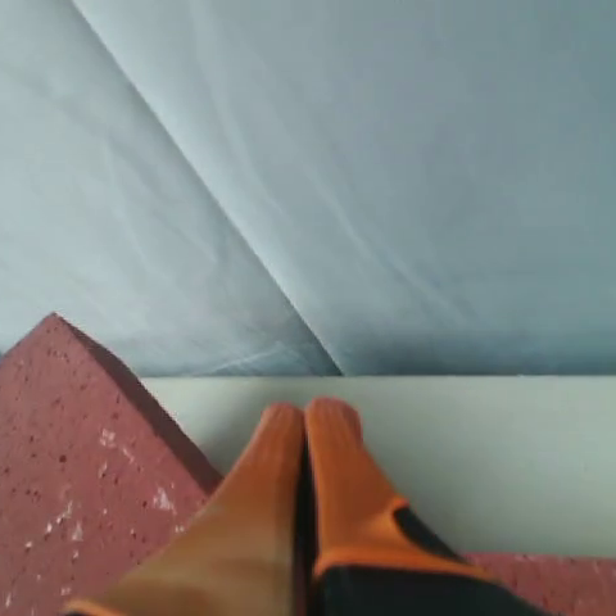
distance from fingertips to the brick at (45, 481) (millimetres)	134
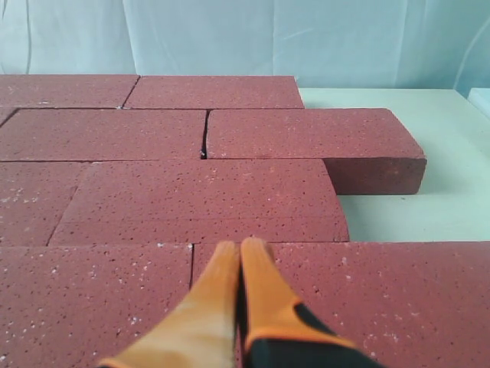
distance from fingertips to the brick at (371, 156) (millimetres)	309
